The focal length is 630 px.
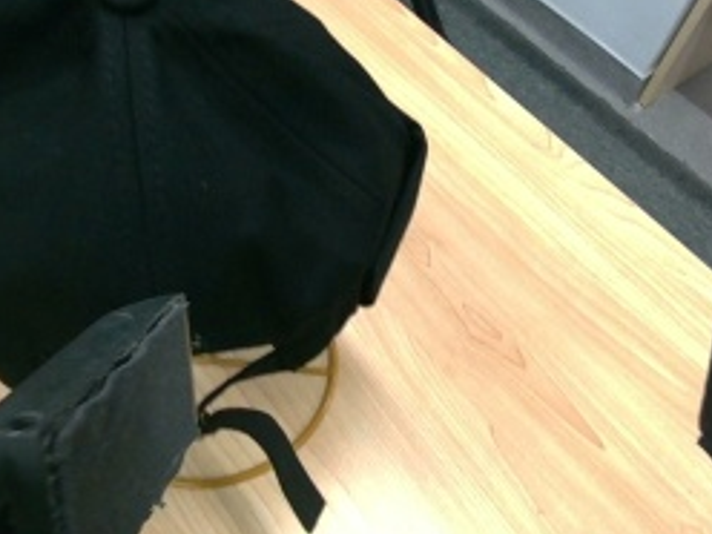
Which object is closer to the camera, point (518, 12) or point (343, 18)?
point (343, 18)

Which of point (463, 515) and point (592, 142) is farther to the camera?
point (592, 142)

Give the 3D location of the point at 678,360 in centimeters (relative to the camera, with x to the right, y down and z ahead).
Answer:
(22.9, 6.6, 42.7)

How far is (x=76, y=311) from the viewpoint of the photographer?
7.97 inches

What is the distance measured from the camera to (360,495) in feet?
1.185

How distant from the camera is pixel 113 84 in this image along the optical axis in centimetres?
18.5

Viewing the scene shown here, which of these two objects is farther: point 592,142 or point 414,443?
point 592,142

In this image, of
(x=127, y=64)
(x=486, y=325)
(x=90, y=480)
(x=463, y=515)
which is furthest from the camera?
(x=486, y=325)

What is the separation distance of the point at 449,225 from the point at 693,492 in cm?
24.6

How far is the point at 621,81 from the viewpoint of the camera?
58.44 inches

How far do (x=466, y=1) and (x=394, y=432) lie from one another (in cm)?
153.0

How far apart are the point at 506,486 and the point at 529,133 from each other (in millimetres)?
309

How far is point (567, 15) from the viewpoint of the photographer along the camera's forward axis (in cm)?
151.0

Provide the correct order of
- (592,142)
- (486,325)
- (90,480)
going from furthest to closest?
1. (592,142)
2. (486,325)
3. (90,480)

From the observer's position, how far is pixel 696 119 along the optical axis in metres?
1.485

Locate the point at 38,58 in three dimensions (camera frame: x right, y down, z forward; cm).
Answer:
(-9.7, -6.4, 19.9)

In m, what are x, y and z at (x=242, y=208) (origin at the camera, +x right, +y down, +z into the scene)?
(-0.035, -0.018, 0.200)

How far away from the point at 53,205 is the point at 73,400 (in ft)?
0.472

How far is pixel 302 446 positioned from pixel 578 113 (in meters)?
1.308

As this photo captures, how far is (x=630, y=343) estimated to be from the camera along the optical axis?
0.431 metres

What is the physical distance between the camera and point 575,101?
1477 mm

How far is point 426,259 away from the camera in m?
0.456

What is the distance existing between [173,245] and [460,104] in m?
0.410
